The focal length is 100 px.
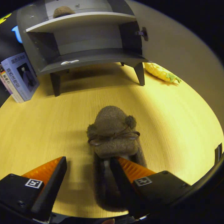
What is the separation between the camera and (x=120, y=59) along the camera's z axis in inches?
11.72

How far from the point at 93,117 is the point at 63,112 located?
100 mm

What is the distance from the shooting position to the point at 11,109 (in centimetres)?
30.7

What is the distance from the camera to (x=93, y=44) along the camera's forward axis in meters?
0.43

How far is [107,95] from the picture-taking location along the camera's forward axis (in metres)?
0.35

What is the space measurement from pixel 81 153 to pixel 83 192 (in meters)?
0.10

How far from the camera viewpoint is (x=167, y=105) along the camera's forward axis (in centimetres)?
32.2

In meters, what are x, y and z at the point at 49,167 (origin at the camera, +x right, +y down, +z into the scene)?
(-0.075, 0.081, 0.094)

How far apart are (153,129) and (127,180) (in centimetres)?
19.6

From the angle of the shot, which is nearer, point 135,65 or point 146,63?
point 135,65

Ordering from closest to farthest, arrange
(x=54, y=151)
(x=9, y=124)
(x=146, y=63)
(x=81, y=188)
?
(x=81, y=188), (x=54, y=151), (x=9, y=124), (x=146, y=63)

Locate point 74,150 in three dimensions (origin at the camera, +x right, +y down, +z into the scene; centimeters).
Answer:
(-8.2, 10.0, 20.6)

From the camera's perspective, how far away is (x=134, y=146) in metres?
0.14

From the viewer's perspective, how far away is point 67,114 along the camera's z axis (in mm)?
286

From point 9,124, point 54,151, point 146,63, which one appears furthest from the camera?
point 146,63

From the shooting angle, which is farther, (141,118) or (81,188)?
(141,118)

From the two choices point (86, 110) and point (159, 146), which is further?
point (86, 110)

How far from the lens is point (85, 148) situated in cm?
21.1

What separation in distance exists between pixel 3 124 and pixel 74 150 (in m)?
0.38

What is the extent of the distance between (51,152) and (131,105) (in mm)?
271

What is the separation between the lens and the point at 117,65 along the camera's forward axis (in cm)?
58.1

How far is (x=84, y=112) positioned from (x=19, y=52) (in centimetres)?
47.0

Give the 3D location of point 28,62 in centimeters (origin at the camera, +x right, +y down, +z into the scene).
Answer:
(-39.8, -30.4, 33.0)
